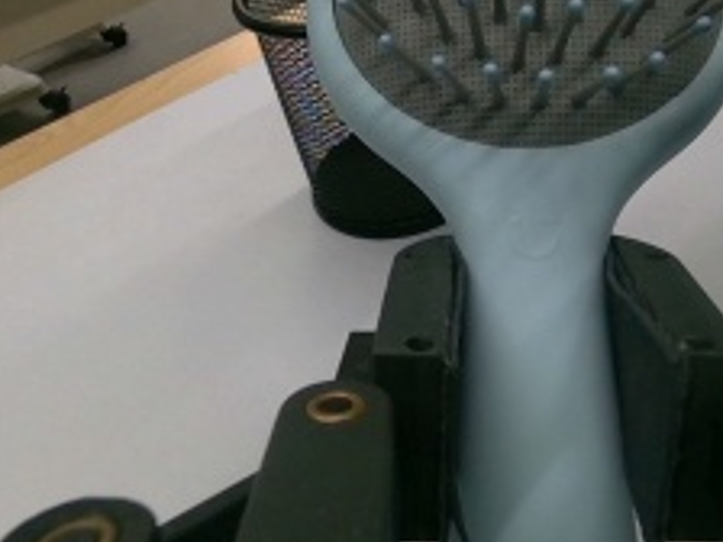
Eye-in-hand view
Is the spot at pixel (560, 359) at less than 50 millimeters from the camera? No.
What's the z-distance of the spot at pixel (317, 440) from the camera? A rough figure will do. Roughly 67 millimeters.
Please report the distance between the lens and the blue handle at (534, 353). A rough figure will do. Roughly 85 millimeters.
